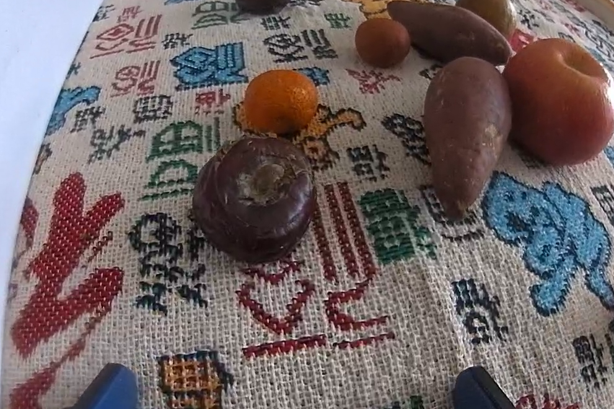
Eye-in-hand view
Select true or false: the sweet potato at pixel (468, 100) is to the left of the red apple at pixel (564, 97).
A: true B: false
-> A
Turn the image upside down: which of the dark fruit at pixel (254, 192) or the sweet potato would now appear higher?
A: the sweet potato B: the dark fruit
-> B
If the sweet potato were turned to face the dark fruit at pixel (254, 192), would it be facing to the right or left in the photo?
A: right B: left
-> B
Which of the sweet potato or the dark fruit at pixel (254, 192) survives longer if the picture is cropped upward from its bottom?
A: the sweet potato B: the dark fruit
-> A
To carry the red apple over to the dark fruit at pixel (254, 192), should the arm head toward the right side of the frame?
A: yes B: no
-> B
